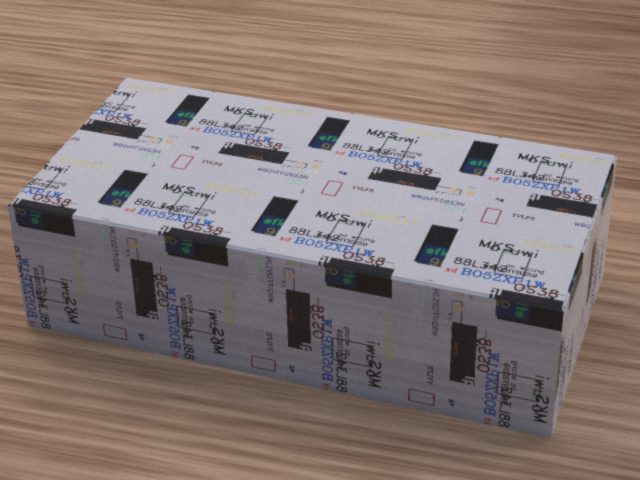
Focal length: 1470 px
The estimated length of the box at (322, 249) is 0.187 m.
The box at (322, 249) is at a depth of 0.438 m.
